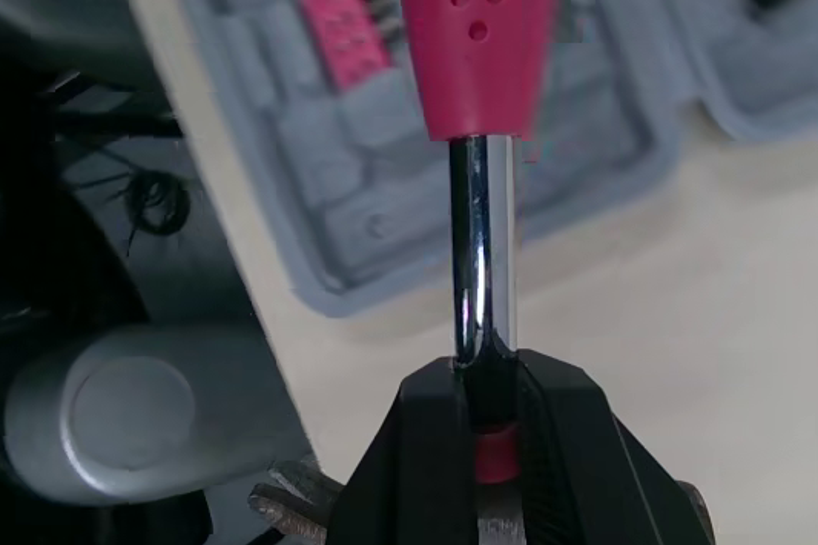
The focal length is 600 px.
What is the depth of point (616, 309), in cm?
18.5
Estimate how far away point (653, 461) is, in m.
0.068
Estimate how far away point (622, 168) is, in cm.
16.7
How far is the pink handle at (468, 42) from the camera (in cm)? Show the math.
Real size ≈ 2.0 cm
Opposite edges: (410, 42), (548, 42)
Apparent size = 548 - 410 = 138 px
Depth = focal length · real size / apparent size = 600 · 2.0 / 138 = 8.7 cm
